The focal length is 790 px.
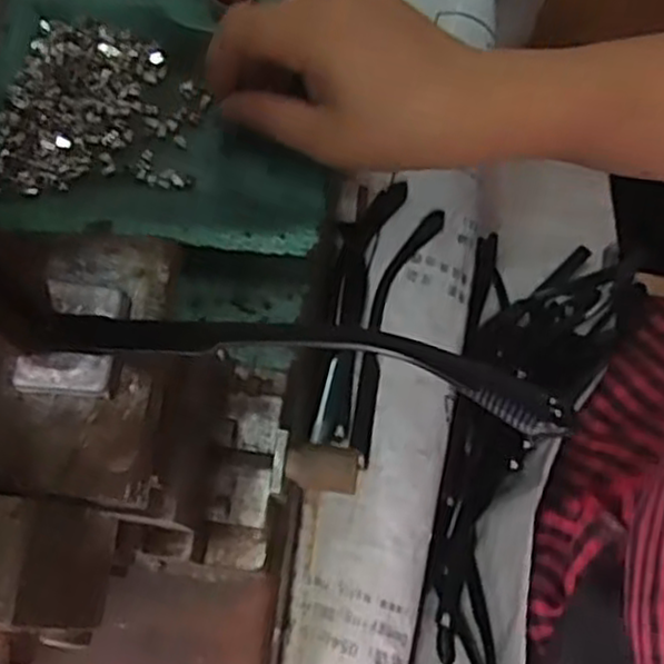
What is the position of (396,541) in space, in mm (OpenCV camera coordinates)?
(31, 102, 408)

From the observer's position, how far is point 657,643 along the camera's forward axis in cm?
33.4

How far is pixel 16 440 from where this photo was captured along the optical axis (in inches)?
8.74

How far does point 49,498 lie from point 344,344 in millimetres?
92

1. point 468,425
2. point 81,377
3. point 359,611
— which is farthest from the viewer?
point 468,425

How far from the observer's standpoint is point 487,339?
1.907ft

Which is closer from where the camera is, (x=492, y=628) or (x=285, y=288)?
(x=285, y=288)

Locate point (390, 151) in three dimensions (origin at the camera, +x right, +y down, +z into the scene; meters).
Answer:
(0.026, -0.081, 0.356)

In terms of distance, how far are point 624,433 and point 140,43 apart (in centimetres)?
37.5

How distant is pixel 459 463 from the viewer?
539 millimetres

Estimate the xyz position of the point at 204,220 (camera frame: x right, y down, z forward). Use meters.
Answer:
(-0.065, -0.056, 0.394)

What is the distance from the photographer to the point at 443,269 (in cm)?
46.0

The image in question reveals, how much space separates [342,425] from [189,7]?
257 mm

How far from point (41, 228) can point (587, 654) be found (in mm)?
341

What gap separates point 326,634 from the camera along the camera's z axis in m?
0.392

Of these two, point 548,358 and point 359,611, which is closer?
point 359,611

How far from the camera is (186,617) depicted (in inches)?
14.00

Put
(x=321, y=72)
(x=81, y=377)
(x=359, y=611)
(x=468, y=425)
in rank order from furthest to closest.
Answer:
(x=468, y=425), (x=359, y=611), (x=321, y=72), (x=81, y=377)

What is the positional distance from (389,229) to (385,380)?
9.3cm

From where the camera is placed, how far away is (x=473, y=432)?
53.9 centimetres

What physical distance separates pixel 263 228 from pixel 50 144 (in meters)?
0.136

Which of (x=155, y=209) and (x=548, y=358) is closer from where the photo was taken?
(x=155, y=209)

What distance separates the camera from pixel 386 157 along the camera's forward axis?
1.179 feet
